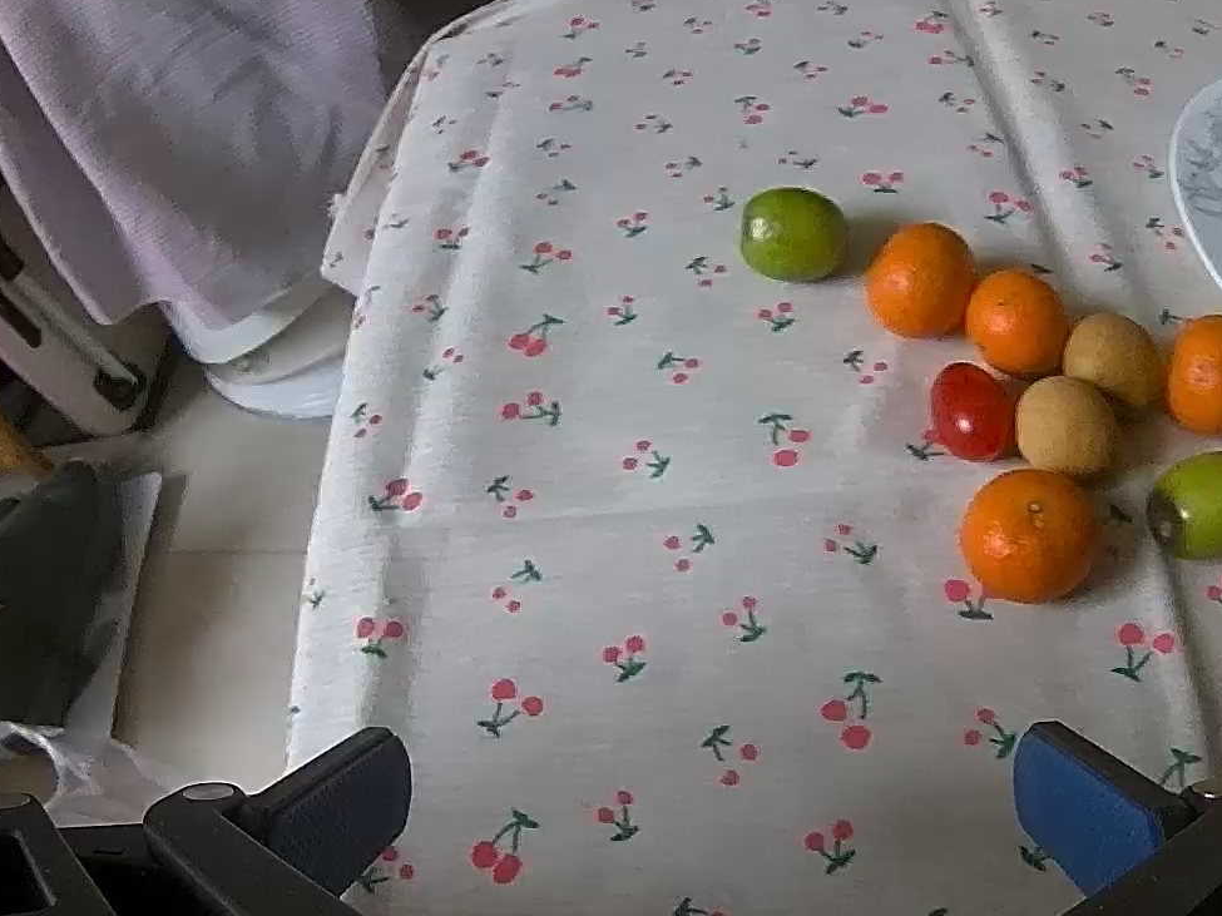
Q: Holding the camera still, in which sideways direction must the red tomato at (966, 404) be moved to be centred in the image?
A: left
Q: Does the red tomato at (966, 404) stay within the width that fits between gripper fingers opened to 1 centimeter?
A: no
